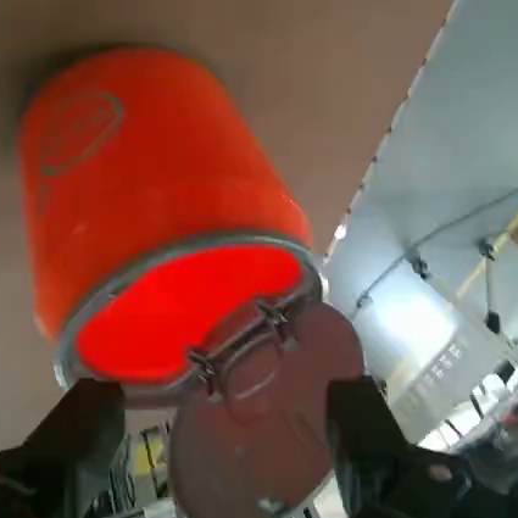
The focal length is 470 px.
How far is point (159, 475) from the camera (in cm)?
221.0
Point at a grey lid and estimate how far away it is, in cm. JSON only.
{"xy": [250, 456], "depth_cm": 26.1}
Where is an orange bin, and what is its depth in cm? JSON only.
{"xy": [163, 221], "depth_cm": 22.7}
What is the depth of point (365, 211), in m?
1.843
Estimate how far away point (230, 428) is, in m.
0.284
